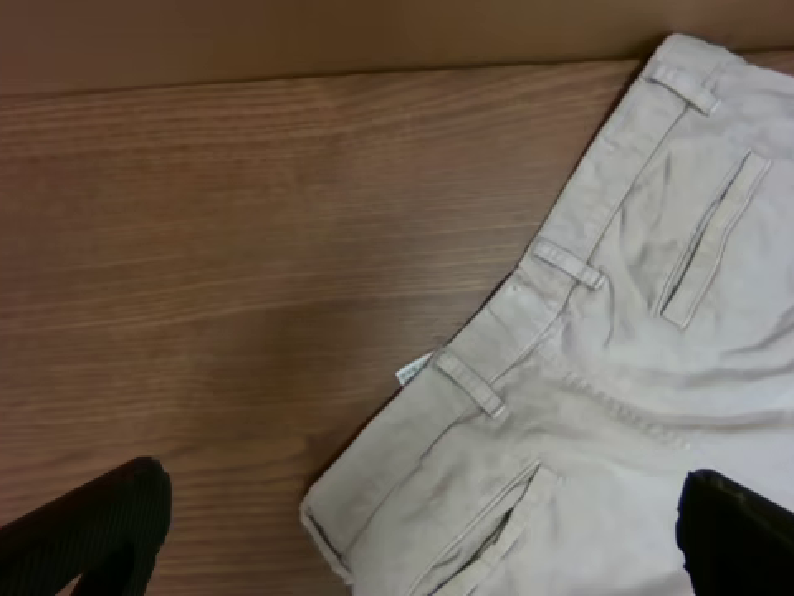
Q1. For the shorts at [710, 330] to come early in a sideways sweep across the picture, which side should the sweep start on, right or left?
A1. Right.

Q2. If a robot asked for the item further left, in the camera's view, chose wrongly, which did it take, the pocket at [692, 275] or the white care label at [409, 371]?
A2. The pocket.

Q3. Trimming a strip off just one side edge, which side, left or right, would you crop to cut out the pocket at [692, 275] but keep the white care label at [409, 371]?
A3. Right.

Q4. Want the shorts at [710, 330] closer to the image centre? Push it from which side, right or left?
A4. Right.

